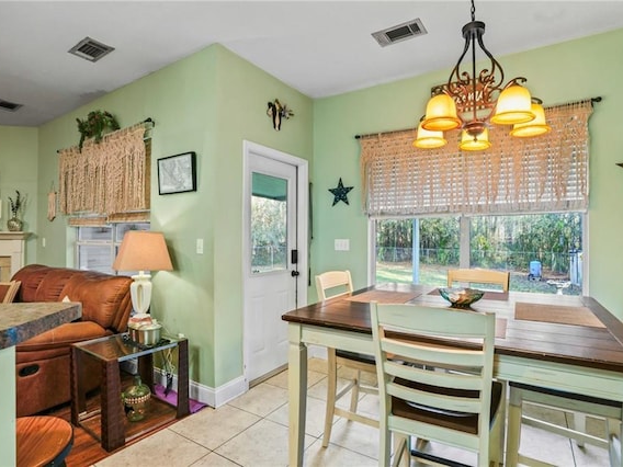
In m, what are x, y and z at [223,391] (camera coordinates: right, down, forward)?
(-0.67, 1.20, 2.66)

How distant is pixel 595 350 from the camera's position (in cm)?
124

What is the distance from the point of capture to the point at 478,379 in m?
1.27

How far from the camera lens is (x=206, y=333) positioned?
268cm

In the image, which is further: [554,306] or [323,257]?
[323,257]

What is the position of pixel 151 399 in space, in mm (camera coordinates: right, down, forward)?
(-1229, 1282, 2724)

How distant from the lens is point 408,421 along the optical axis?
4.71ft

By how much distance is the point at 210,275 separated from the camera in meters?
2.66

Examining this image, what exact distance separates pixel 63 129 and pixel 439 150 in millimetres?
4455

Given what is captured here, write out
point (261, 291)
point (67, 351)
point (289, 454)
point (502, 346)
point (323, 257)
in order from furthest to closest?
point (323, 257)
point (261, 291)
point (67, 351)
point (289, 454)
point (502, 346)

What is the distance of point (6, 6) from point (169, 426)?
2909mm

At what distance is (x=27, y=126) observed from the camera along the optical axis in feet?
15.9

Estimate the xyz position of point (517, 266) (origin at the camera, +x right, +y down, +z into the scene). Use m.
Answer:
(1.70, 0.28, 2.87)

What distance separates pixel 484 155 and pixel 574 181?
652 mm

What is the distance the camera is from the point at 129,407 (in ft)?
8.24

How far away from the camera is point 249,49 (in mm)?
2778

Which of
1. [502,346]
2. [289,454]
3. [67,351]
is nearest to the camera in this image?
[502,346]

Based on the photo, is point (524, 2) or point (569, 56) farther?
point (569, 56)

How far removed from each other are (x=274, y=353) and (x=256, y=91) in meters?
2.38

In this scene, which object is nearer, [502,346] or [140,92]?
[502,346]

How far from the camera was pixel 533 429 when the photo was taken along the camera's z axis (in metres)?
2.25

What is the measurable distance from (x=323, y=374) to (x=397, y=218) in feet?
5.26

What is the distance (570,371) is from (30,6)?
349 centimetres
